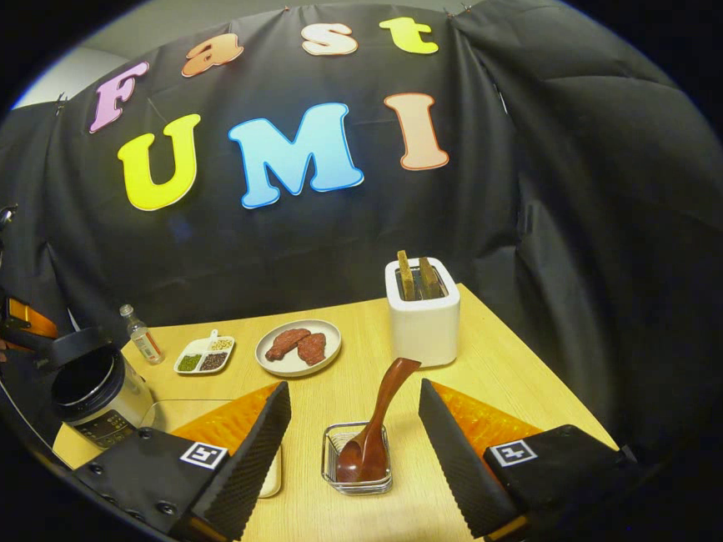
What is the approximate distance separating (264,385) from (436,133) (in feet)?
3.040

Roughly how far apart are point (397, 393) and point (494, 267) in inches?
25.64

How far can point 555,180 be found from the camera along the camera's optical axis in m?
0.621

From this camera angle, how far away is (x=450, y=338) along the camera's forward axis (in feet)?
1.456

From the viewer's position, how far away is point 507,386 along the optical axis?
373mm

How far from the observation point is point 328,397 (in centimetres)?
43.6

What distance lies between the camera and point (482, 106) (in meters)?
0.706

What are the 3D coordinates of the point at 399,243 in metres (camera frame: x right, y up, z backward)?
(0.117, 0.099, -0.824)

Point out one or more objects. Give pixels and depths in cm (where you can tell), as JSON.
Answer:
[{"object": "cooker", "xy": [97, 395]}, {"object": "wooden spoon", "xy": [373, 429], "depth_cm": 25.0}, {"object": "small clear square holder", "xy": [357, 470]}, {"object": "toaster", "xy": [423, 320], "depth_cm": 42.5}]

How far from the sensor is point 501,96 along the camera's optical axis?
669 millimetres

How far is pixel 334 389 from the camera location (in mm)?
454

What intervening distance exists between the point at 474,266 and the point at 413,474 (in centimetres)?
78.3

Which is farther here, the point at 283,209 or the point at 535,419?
the point at 283,209

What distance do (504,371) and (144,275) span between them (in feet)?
3.572

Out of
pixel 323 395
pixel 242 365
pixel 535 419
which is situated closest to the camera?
pixel 535 419

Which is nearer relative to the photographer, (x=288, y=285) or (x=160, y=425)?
(x=160, y=425)

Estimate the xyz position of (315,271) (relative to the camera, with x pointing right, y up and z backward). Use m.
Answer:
(-0.140, -0.001, -0.809)

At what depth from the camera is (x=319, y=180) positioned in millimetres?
725
